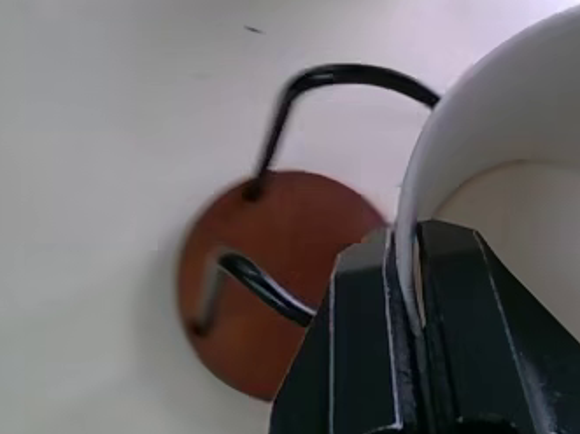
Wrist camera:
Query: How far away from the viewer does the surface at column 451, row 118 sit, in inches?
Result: 3.4 in.
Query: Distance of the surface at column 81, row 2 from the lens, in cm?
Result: 32.0 cm.
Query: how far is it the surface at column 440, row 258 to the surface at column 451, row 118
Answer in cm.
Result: 2.0 cm.
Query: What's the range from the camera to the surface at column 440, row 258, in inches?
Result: 3.0 in.
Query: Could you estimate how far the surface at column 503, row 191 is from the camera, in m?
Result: 0.132 m.
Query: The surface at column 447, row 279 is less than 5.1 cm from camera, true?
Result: No.
